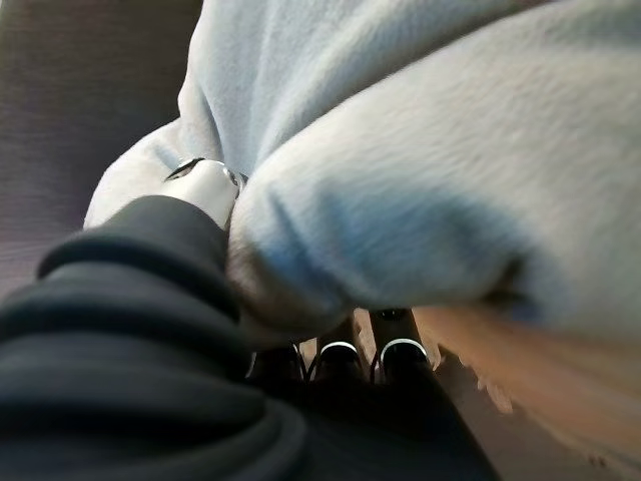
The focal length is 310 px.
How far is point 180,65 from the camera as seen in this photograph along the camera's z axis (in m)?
0.60

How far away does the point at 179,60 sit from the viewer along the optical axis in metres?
0.59
